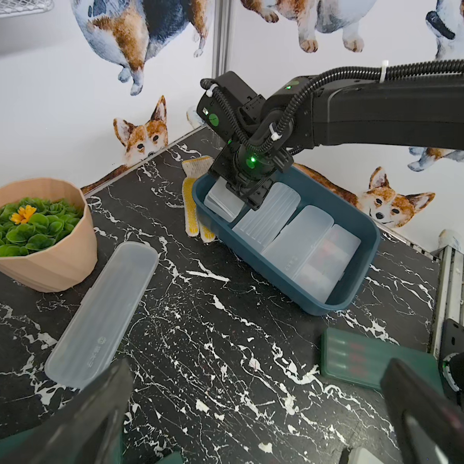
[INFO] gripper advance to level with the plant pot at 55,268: 9.2 inches
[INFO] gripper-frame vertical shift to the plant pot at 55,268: down by 4.8 inches
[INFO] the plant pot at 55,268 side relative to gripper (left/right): left
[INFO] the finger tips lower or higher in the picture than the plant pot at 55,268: lower
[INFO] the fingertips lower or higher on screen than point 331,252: lower
